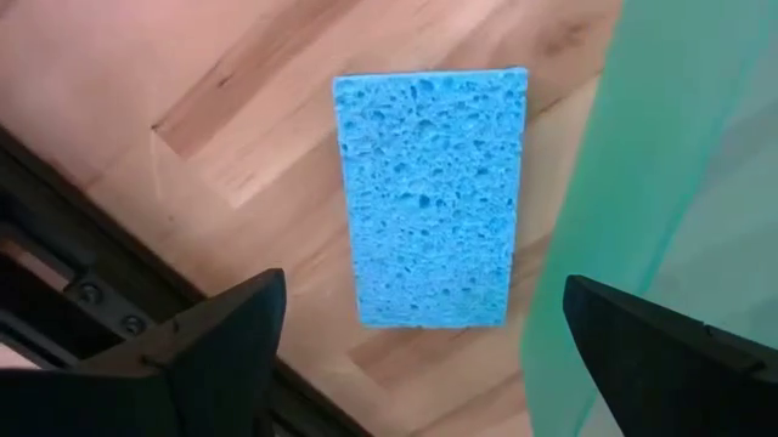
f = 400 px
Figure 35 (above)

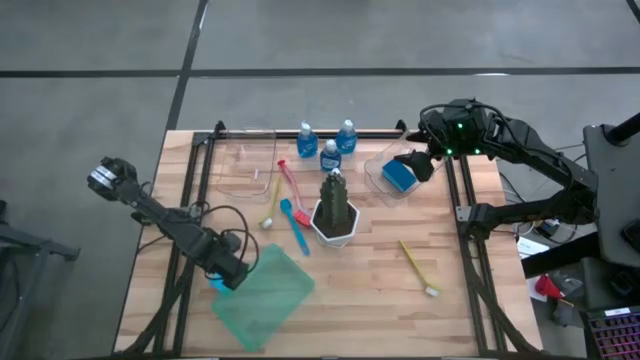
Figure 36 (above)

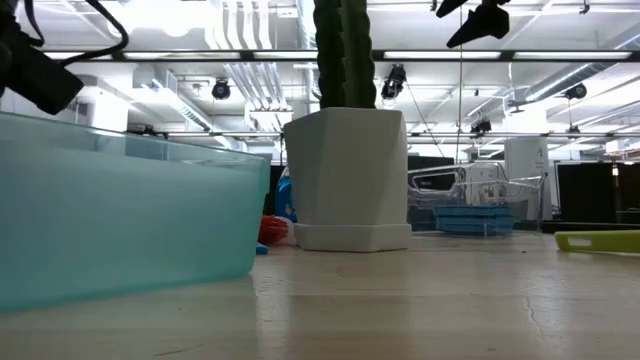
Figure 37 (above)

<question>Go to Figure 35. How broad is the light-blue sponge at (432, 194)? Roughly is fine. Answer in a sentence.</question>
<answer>The light-blue sponge at (432, 194) has a width of 6 centimetres.</answer>
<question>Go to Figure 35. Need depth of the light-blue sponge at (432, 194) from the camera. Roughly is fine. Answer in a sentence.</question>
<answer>In camera coordinates, the light-blue sponge at (432, 194) has a depth of 14 centimetres.</answer>
